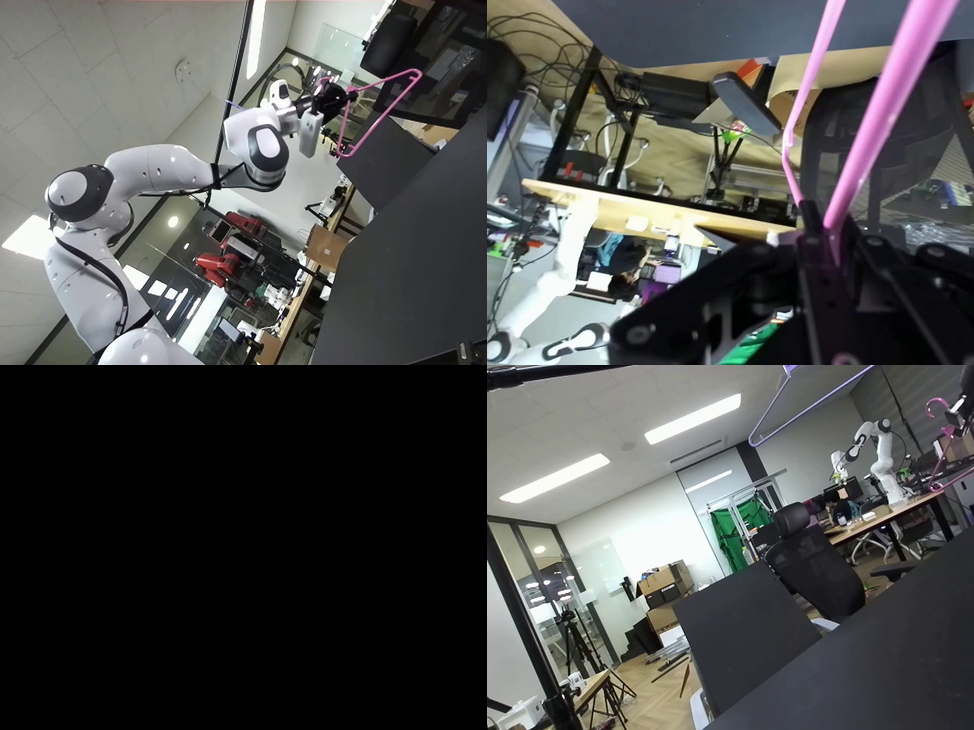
the spot at pixel (821, 101) camera range:
1090 mm.
Euclidean the spot at pixel (544, 216)–the person seen at (627, 258):
1740 mm.
depth reading for the spot at pixel (544, 216):
1908 mm.
depth reading for the wooden desk seen at (607, 211):
1782 mm.
the wooden desk seen at (607, 211) to the spot at pixel (684, 41) dist:
1320 mm.
camera depth of the person seen at (627, 258):
3560 mm.
the spot at pixel (681, 285) depth from viewpoint:
103 mm.
distance camera to the spot at pixel (684, 41):
616 mm.
